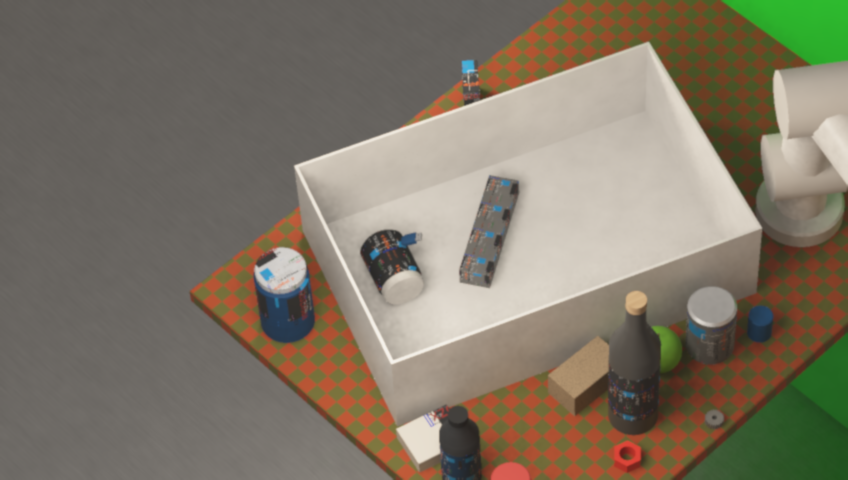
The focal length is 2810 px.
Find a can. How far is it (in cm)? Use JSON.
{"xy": [711, 325], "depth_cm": 419.1}
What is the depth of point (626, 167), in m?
4.504
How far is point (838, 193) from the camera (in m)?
4.415
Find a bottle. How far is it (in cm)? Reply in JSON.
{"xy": [460, 446], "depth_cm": 406.7}
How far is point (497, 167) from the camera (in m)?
4.515
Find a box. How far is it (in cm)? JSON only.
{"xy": [489, 231], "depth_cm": 439.8}
